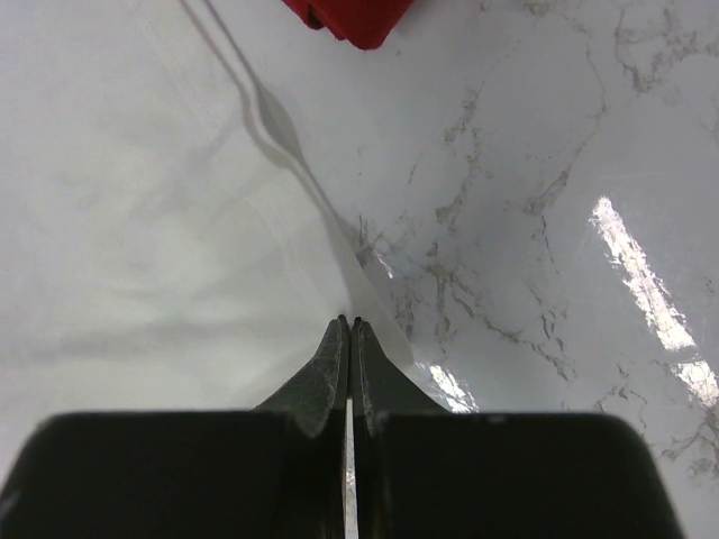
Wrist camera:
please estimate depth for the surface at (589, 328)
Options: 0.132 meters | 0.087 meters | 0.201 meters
0.132 meters
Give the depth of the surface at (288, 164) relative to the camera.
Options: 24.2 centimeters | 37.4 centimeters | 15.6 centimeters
15.6 centimeters
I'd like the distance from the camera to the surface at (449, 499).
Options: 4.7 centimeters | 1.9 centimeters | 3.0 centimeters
3.0 centimeters
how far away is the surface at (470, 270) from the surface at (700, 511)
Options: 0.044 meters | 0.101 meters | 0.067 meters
0.101 meters
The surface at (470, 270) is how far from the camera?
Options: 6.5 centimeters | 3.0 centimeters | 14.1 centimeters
14.1 centimeters
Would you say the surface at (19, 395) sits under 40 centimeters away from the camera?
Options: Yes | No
Yes
